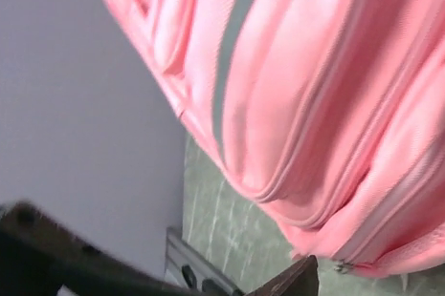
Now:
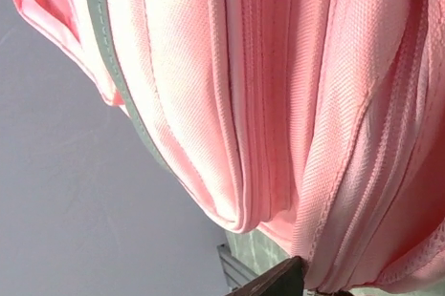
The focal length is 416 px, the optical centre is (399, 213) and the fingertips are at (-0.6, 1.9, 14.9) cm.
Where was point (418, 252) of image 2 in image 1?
[418, 243]
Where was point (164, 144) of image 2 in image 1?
[232, 120]
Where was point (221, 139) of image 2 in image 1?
[288, 128]
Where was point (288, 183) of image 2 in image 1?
[313, 174]
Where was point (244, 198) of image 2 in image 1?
[282, 175]
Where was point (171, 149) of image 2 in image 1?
[236, 125]
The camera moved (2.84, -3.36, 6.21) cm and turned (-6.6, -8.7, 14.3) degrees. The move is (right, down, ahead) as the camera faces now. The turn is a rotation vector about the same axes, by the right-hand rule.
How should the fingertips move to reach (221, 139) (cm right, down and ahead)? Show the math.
In image 1: (288, 128)
Lens distortion: small
Without the rotation = (288, 128) rotated by (6.6, 8.7, -14.3) degrees = (328, 103)
Shift in x = 328 - 221 = 107 px
Pixels from centre = 328 - 399 = -71 px
Depth = (focal length · move right - pixels from centre · move ahead) / shift = (416 · 2.84 - (-71) · 6.21) / 107 = (1181.44 - (-440.91)) / 107 = 1622.35 / 107 = 15.2 cm
Right of the camera = (x - centre x) · depth / focal length = (221 - 399) · 15.2 / 416 = -6.5 cm
Down from the camera = (y - centre y) · depth / focal length = (139 - 213) · 15.2 / 416 = -2.7 cm
Offset = (right, down, depth) - fingertips = (-6.5, -2.7, 15.2) - (-0.6, 1.9, 14.9) = (-5.9, -4.6, 0.3) cm
Between the fingers? no
